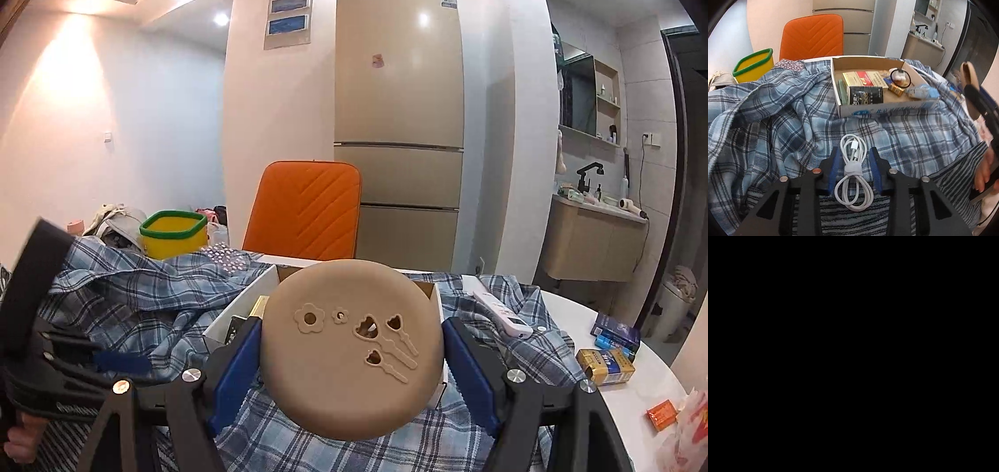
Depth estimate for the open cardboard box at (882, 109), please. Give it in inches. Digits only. 7.5
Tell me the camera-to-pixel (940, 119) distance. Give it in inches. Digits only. 8.5
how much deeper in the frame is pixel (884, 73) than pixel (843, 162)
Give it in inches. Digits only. 5.0
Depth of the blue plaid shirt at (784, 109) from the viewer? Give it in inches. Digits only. 6.8
